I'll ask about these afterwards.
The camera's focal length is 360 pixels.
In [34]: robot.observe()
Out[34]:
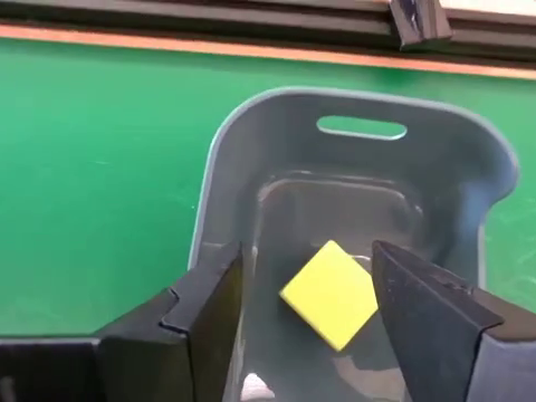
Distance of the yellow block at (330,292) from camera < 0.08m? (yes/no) no
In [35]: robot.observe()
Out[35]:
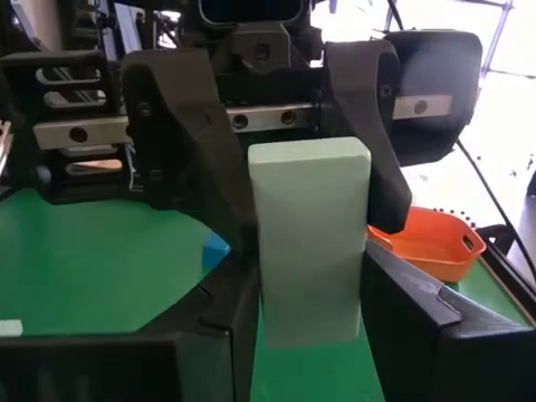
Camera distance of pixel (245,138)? roughly 0.157m
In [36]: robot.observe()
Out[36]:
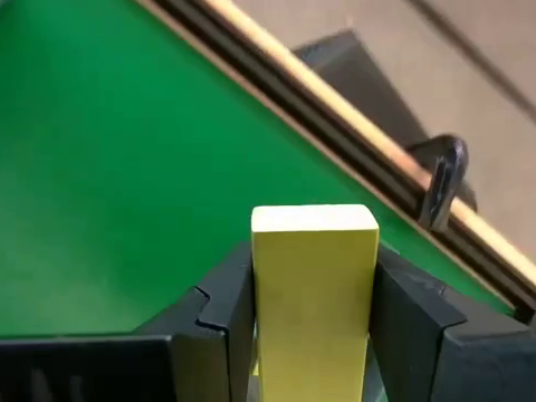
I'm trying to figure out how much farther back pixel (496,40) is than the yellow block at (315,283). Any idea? roughly 1.369m
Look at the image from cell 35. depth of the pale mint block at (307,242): roughly 0.098m
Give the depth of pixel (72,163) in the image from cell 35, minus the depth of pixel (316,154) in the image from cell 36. -0.128m
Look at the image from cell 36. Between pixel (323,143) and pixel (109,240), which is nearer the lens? pixel (109,240)
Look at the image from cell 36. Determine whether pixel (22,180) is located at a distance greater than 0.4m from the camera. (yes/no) no
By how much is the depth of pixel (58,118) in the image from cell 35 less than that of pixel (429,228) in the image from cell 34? 0.025m
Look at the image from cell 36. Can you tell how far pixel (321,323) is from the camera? roughly 0.091m
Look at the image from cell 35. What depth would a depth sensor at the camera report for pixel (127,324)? roughly 0.360m
